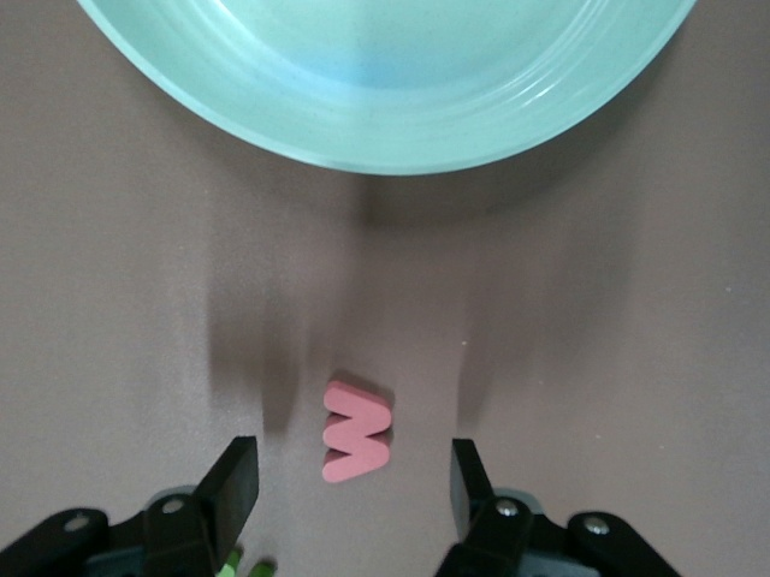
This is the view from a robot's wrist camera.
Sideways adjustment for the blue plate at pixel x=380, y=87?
The sideways correction needed to align the end effector with the blue plate is 0.9 centimeters right.
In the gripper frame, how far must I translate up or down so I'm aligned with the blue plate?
The vertical component of the blue plate's offset from the gripper axis, in the wrist image, is 12.5 centimeters up.
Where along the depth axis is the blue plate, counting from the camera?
The range from the camera to the blue plate is 14.7 centimeters.
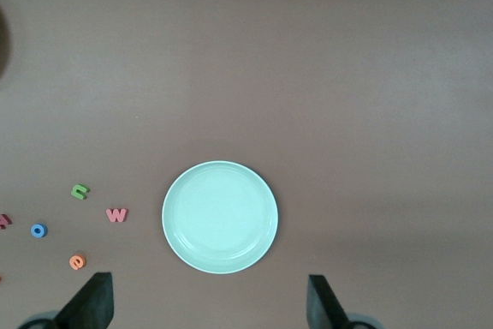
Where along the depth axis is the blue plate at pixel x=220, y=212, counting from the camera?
The range from the camera to the blue plate is 58.2 centimeters.
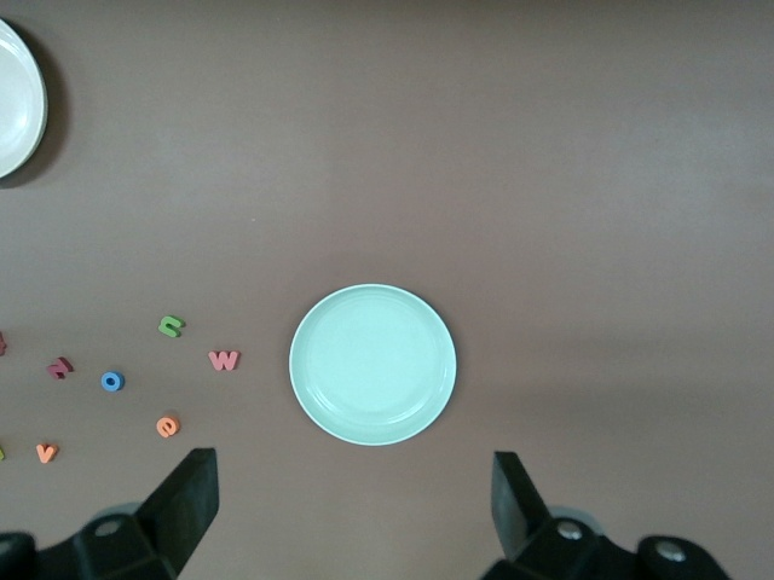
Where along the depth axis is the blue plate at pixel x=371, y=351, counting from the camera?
The range from the camera to the blue plate is 57.1 centimeters.
